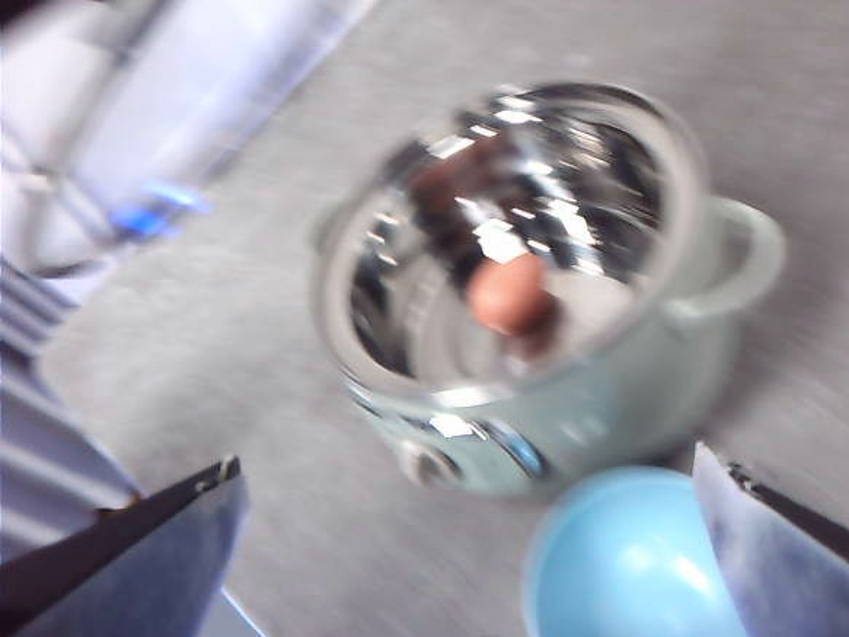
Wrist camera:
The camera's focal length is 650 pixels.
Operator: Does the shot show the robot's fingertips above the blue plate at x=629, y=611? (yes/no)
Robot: yes
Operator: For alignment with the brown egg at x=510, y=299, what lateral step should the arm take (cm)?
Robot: 2.1 cm right
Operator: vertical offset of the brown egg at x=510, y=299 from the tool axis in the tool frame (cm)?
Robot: 4.8 cm down
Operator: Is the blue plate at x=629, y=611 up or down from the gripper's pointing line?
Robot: down
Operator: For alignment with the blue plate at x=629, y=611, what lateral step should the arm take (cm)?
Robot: 8.2 cm right
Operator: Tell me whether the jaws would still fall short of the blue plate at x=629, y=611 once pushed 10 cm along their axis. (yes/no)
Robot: yes
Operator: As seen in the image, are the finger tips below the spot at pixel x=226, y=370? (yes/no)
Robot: yes
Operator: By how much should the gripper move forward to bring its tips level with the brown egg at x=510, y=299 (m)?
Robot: about 0.278 m
